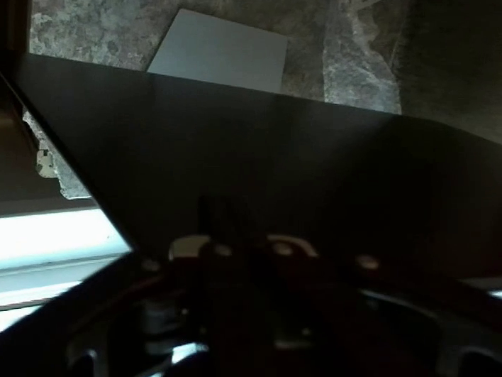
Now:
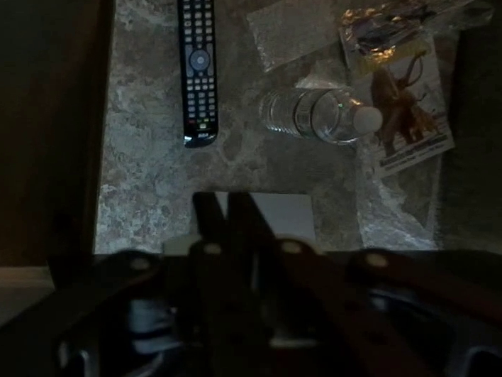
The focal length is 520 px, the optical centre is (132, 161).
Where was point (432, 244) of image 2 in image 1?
[394, 86]
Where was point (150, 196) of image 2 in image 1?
[94, 29]
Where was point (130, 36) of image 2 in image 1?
out of view
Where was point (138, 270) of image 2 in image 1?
on the gripper
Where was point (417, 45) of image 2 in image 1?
out of view
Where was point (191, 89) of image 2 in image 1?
out of view
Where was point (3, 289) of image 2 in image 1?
out of view
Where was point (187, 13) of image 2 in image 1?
out of view
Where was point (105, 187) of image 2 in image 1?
[37, 17]
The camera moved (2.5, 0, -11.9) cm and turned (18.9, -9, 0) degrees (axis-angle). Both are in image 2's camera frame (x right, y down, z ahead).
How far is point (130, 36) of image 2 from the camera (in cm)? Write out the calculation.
In image 1: out of view, so can't triangulate
Depth by eye ≈ 66.1 cm
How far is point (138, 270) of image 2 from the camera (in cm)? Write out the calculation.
In image 1: it moves with the camera, so can't triangulate
Depth by eye ≈ 11.8 cm
